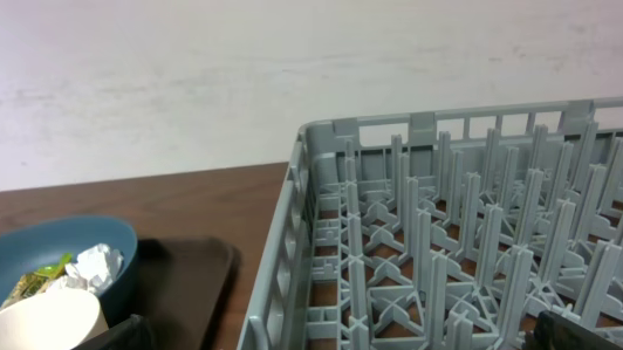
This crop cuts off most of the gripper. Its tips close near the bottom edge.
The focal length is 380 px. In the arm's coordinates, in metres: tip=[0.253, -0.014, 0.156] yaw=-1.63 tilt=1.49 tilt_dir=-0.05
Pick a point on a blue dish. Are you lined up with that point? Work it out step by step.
Blue dish: pixel (29, 247)
Going straight down, the gripper lands: below the picture
Offset right in the picture: about -0.335 m
Offset up in the picture: about 0.253 m
Picture right, in the arm's axes = (cos(yaw), sin(yaw)) = (cos(-1.63), sin(-1.63)) = (-0.059, -0.998)
Picture up, in the arm's axes = (-sin(yaw), cos(yaw)) = (0.998, -0.059)
Move = offset right * picture right + offset up * picture up = -0.335 * (-0.059, -0.998) + 0.253 * (0.998, -0.059) = (0.272, 0.319) m
New position = tip + move = (0.253, -0.014) + (0.272, 0.319) = (0.525, 0.305) m
Length of the move = sqrt(0.272^2 + 0.319^2) = 0.419 m
Lined up (within 0.02 m)? 0.419 >= 0.02, so no
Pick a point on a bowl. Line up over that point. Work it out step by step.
Bowl: pixel (40, 327)
Going straight down, the gripper lands: below the picture
Offset right in the picture: about -0.197 m
Offset up in the picture: about 0.102 m
Picture right, in the arm's axes = (cos(yaw), sin(yaw)) = (cos(-1.63), sin(-1.63)) = (-0.059, -0.998)
Picture up, in the arm's axes = (-sin(yaw), cos(yaw)) = (0.998, -0.059)
Move = offset right * picture right + offset up * picture up = -0.197 * (-0.059, -0.998) + 0.102 * (0.998, -0.059) = (0.113, 0.191) m
New position = tip + move = (0.253, -0.014) + (0.113, 0.191) = (0.366, 0.177) m
Length of the move = sqrt(0.113^2 + 0.191^2) = 0.222 m
Lined up before moving (within 0.02 m)? 0.222 >= 0.02, so no
